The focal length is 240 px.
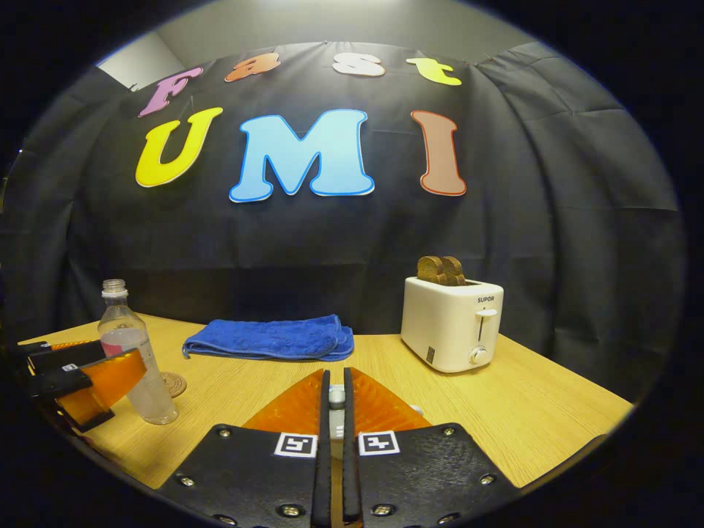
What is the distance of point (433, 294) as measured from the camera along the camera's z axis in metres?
0.382

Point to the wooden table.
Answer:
[523, 396]

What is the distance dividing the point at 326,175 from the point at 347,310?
37.4cm

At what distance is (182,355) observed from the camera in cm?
34.4

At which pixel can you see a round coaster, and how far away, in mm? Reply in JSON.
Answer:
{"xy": [173, 383], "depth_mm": 239}

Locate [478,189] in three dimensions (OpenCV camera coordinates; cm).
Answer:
(37.5, -24.8, 58.8)

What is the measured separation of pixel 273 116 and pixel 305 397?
698 mm

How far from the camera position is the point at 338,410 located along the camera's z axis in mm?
93

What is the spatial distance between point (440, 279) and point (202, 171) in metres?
0.639

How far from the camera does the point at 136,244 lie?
473 millimetres

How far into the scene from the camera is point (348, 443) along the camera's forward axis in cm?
6.3

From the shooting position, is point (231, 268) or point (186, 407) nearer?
point (186, 407)

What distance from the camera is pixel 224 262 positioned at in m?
0.516

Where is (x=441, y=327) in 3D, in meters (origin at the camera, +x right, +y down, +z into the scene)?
(0.147, 0.115, 0.348)

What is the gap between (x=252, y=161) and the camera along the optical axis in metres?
0.501

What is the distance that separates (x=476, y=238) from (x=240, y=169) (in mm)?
660

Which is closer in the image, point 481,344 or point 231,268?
point 481,344

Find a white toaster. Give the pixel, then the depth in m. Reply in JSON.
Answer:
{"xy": [454, 323], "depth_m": 0.332}

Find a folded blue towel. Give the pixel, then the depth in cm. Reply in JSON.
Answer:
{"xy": [270, 339], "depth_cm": 43.5}

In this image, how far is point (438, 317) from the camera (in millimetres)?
359

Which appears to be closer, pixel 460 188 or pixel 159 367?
pixel 159 367
